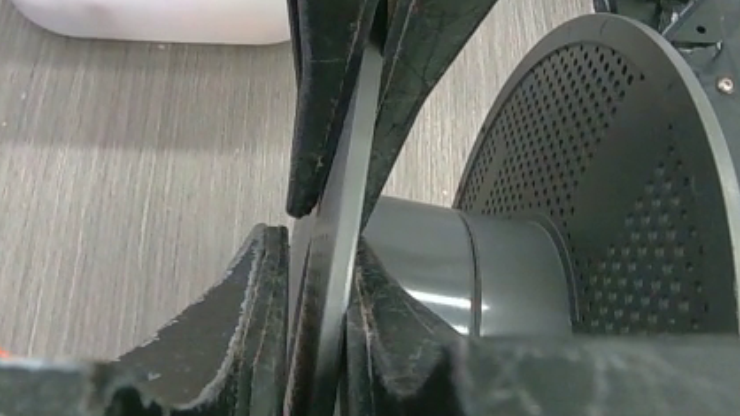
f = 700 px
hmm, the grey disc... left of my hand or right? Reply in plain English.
The lateral correction needed for the grey disc is to the right.
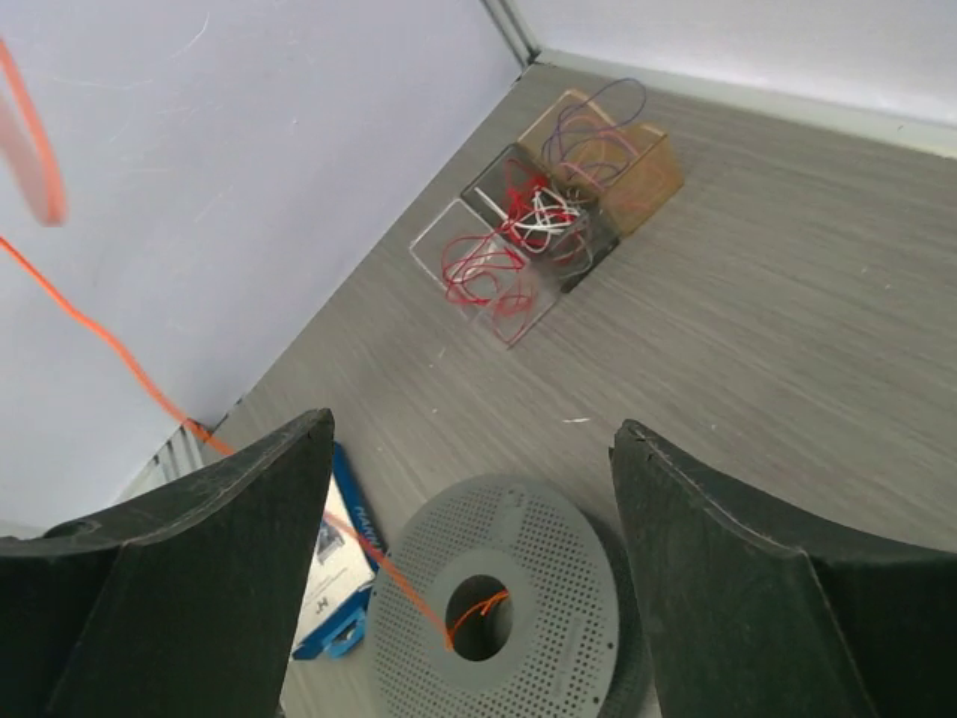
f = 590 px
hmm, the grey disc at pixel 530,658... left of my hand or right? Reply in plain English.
The lateral correction needed for the grey disc at pixel 530,658 is to the right.
